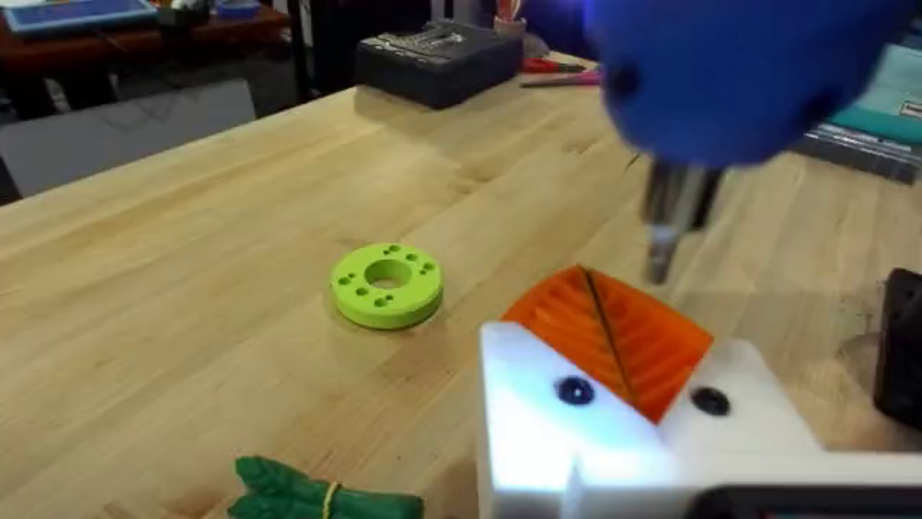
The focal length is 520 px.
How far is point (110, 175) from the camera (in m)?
0.55
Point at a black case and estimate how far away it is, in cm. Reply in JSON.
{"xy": [437, 65], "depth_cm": 71.4}
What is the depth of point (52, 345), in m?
0.37
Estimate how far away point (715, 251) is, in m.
0.51
